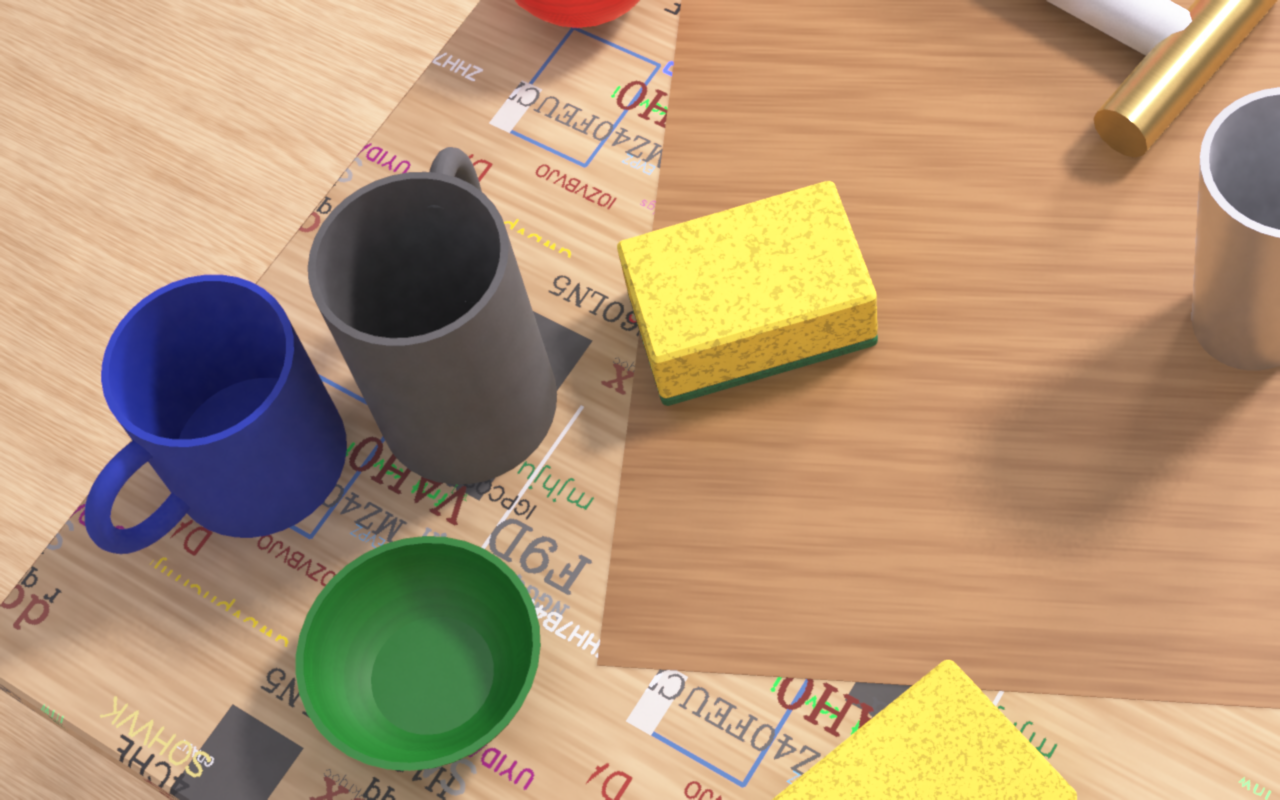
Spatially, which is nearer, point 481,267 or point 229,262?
point 481,267

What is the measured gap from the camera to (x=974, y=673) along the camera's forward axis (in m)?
0.77

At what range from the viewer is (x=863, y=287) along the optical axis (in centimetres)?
80.8

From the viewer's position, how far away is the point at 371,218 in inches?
30.72

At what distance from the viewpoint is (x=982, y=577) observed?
0.79 meters

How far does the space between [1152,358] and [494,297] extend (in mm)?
273

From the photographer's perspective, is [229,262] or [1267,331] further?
[229,262]

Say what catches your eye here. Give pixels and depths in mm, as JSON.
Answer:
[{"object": "bowl", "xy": [418, 653], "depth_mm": 796}, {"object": "mug", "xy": [205, 388], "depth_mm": 856}]

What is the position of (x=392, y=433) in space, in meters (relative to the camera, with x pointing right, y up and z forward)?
(-0.098, -0.013, 0.810)

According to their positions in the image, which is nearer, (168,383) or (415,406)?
(415,406)

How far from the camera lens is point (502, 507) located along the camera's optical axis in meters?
0.83

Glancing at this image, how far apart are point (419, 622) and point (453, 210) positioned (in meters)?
0.16

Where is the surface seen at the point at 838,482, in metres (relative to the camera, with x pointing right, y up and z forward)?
(0.079, -0.033, 0.813)

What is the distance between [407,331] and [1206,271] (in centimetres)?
32.2

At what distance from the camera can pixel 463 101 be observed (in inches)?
36.45

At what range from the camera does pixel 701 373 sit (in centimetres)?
82.1

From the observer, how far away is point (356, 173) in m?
0.91

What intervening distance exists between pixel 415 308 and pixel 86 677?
0.20 meters
